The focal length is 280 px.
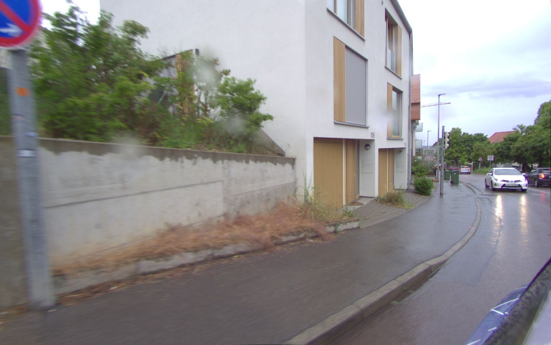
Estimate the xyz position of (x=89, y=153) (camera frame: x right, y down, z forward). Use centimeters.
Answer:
(-208, -17, 324)

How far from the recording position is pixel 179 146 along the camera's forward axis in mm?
4617

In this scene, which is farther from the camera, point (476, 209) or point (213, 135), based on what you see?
point (476, 209)

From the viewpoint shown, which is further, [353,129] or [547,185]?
[547,185]

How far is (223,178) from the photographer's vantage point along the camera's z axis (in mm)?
5026

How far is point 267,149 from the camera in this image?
6.86 m

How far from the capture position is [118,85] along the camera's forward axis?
3743mm

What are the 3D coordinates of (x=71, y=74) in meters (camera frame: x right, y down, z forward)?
(-2.70, -1.22, 3.82)

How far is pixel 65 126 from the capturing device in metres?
3.78

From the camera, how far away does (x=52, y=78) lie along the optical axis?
3.57 meters

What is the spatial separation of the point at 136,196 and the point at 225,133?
2801mm

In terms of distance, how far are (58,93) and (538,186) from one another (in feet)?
92.1

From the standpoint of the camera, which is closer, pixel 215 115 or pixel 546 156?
pixel 215 115

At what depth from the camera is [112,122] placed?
154 inches

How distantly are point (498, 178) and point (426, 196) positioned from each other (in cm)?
791

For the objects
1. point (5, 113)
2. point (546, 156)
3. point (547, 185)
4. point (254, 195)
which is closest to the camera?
point (5, 113)

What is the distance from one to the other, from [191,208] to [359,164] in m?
8.67

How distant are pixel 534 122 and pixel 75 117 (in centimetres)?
5647

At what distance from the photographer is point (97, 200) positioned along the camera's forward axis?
333 centimetres

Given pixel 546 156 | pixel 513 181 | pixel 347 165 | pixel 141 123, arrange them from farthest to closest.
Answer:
pixel 546 156
pixel 513 181
pixel 347 165
pixel 141 123

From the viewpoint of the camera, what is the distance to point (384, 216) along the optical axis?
8407 millimetres

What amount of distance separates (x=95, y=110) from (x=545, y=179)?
2756 cm

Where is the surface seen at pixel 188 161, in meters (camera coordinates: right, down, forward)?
(-1.29, -0.11, 4.41)
